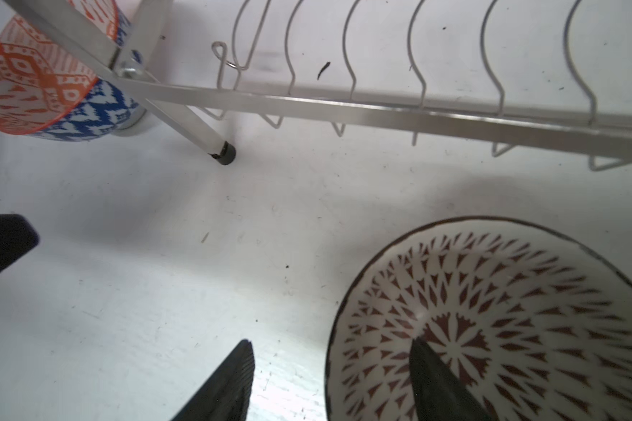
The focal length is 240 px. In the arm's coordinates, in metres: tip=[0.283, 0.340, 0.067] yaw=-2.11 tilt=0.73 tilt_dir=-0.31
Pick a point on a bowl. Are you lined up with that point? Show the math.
Bowl: pixel (49, 98)
Spot straight below the gripper: (329, 350)
Offset right in the picture: about -0.242 m
Offset up in the picture: about 0.163 m
Picture right, in the arm's axes = (cos(yaw), sin(yaw)) = (cos(-2.11), sin(-2.11)) = (-0.513, -0.858)
Picture up, in the arm's axes = (-sin(yaw), cos(yaw)) = (0.858, -0.513)
Move = offset right * picture right + offset up * picture up = -0.242 * (-0.513, -0.858) + 0.163 * (0.858, -0.513) = (0.264, 0.124) m
Goal = tip + move = (0.283, 0.340) + (0.264, 0.124) = (0.547, 0.464) m
Distance to move = sqrt(0.264^2 + 0.124^2) = 0.292 m
Lined up (within 0.02 m)? 0.292 >= 0.02, so no
